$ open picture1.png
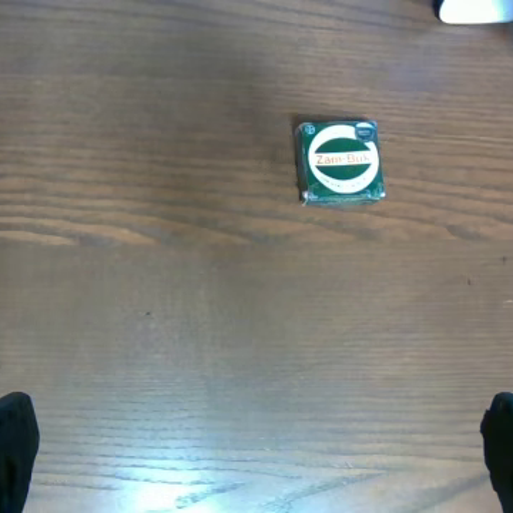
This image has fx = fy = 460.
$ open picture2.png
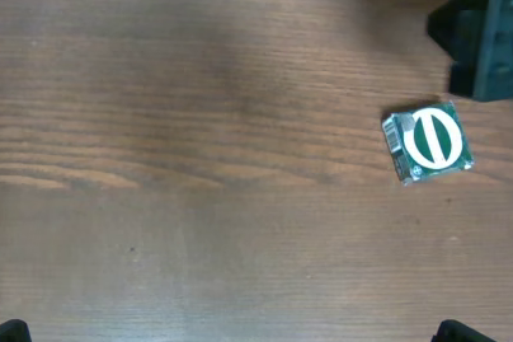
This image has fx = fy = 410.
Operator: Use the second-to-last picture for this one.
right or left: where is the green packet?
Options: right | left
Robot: right
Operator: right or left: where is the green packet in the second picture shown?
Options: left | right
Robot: right
